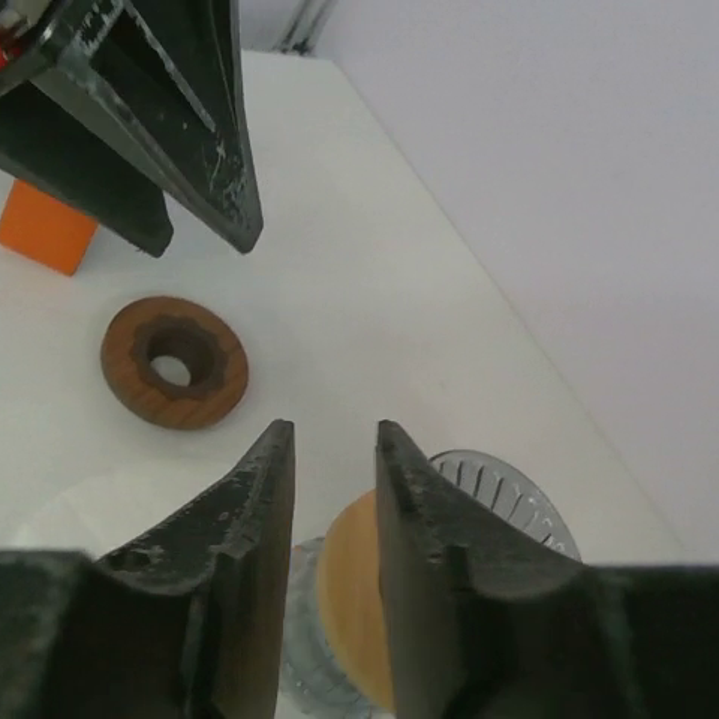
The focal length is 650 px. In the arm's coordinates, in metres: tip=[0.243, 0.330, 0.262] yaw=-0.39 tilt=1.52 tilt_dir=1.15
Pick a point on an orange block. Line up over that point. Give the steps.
Orange block: pixel (44, 228)
Spot straight below the gripper: (105, 647)
Offset right in the image ≈ -0.094 m
Offset up in the image ≈ 0.239 m
Image right, in the arm's axes = (cos(yaw), sin(yaw)) = (cos(-0.39), sin(-0.39)) = (0.925, -0.380)
Image up, in the arm's axes = (-sin(yaw), cos(yaw)) = (0.380, 0.925)
Move = offset right × image right + offset up × image up = -0.094 × (0.925, -0.380) + 0.239 × (0.380, 0.925) = (0.004, 0.257) m
Target = tip + move = (0.243, 0.330) + (0.004, 0.257) = (0.247, 0.587) m
Distance to move = √(0.004² + 0.257²) = 0.257 m
Already lined up (within 0.02 m)? 0.257 ≥ 0.02, so no
